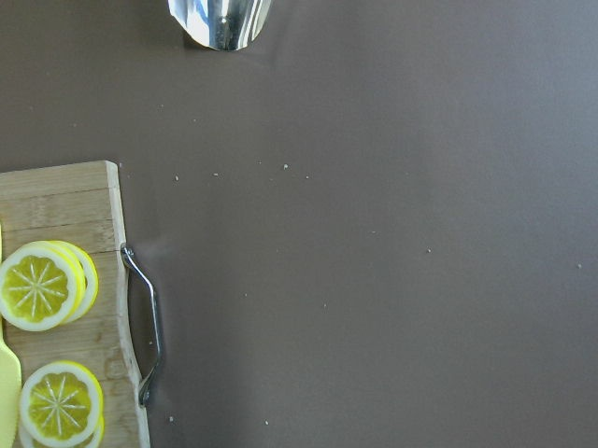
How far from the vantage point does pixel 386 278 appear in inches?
12.47

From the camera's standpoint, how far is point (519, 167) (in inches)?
12.45

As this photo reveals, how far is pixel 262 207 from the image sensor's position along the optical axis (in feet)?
1.05

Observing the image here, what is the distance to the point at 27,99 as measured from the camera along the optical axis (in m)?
0.33

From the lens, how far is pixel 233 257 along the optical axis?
32.0 cm

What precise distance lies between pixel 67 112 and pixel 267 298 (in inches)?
8.06

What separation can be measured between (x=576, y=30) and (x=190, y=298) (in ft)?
1.14

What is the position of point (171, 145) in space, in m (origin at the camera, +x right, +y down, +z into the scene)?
(-0.096, -0.058, 0.322)

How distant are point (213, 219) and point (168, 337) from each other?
9.3 centimetres

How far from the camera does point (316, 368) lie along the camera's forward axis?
1.037 feet

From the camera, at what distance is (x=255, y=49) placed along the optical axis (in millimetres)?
322

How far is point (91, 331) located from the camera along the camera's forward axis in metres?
0.30

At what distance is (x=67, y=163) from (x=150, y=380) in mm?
172

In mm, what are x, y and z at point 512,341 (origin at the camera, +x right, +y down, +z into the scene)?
(154, 86, 314)

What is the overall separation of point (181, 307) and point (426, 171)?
0.21 meters

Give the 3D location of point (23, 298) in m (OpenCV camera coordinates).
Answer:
(-0.188, 0.051, 0.293)

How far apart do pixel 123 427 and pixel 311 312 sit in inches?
6.08

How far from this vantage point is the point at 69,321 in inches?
11.76
